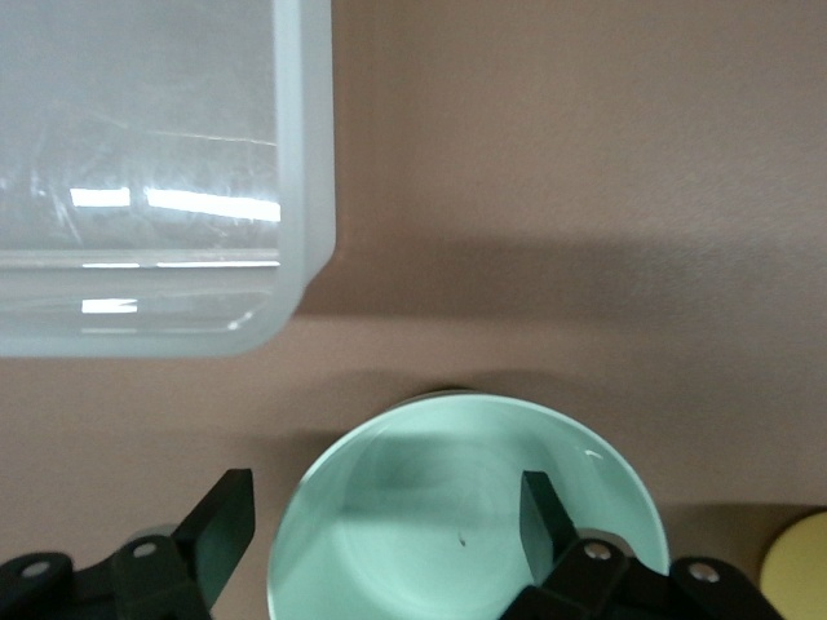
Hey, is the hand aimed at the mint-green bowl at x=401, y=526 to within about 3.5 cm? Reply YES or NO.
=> YES
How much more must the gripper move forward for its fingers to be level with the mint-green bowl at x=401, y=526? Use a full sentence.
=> The forward offset of the mint-green bowl at x=401, y=526 from the gripper's fingertips along the gripper's pointing direction is 22 mm.
